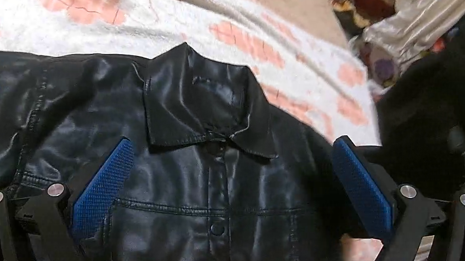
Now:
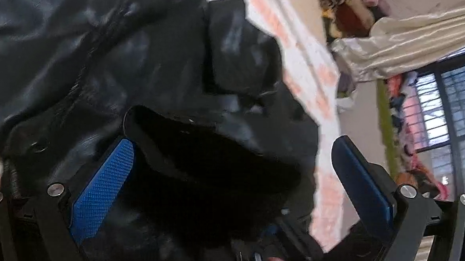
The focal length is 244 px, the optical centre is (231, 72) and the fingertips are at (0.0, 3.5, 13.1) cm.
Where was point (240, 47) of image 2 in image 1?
[184, 96]
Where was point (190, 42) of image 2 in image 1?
[125, 109]
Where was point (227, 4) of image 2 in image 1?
[165, 57]
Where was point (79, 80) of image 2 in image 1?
[20, 169]
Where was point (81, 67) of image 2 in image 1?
[18, 159]
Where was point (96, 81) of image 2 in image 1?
[34, 167]
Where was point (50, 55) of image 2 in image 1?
out of view
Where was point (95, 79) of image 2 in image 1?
[33, 166]
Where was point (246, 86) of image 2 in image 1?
[202, 135]
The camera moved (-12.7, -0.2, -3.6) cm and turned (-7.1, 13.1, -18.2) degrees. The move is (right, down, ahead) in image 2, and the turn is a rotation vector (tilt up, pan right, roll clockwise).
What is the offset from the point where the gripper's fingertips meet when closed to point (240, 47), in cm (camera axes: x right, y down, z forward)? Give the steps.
Same point in image 1: (184, 96)
Lens distortion: small
With the camera's turn undone = (184, 96) rotated by (7.1, -13.1, 18.2) degrees = (123, 40)
Disparity in x = 123 - 240 = -117 px
Pixels from centre = 123 - 231 = -108 px
Depth = (focal length · move right - pixels from centre · move ahead) / disparity = (244 · (-12.7) - (-108) · (-3.6)) / (-117) = (-3098.8 - 388.8) / (-117) = -3487.6 / (-117) = 29.8 cm
Right of the camera = (x - centre x) · depth / focal length = (240 - 231) · 29.8 / 244 = 1.1 cm
Down from the camera = (y - centre y) · depth / focal length = (47 - 72) · 29.8 / 244 = -3.1 cm
Offset = (right, down, depth) - fingertips = (1.1, -3.1, 29.8) - (0.0, 3.5, 13.1) = (1.1, -6.6, 16.7) cm
Would closing now pinch that exact spot? no
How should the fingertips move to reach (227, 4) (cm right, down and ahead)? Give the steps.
Same point in image 1: (165, 57)
Lens distortion: small
With the camera's turn undone = (165, 57) rotated by (7.1, -13.1, 18.2) degrees = (113, -8)
Disparity in x = 113 - 227 = -114 px
Pixels from centre = 113 - 231 = -118 px
Depth = (focal length · move right - pixels from centre · move ahead) / disparity = (244 · (-12.7) - (-118) · (-3.6)) / (-114) = (-3098.8 - 424.8) / (-114) = -3523.6 / (-114) = 30.9 cm
Right of the camera ≈ -0.6 cm
Down from the camera ≈ -8.9 cm
Offset = (right, down, depth) - fingertips = (-0.6, -8.9, 30.9) - (0.0, 3.5, 13.1) = (-0.6, -12.4, 17.8) cm
Would closing now pinch that exact spot? no
